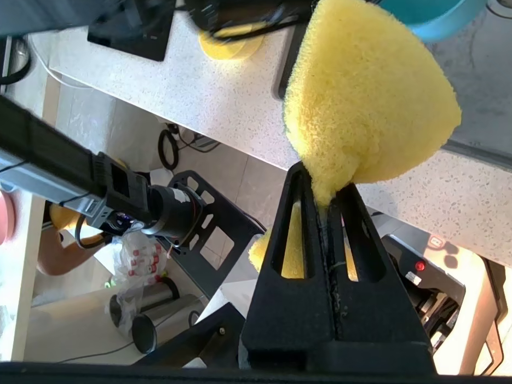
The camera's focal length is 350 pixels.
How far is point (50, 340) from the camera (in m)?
1.83
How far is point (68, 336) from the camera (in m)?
1.90
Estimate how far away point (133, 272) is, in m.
2.01
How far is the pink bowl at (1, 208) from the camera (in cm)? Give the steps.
Actual size ≈ 19.6 cm
Edge pixels: (1, 190), (1, 244)
Apparent size = 244 - 190 = 54 px
Distance from the camera = focal length · actual size / apparent size = 350 · 19.6 / 54 = 127.0 cm
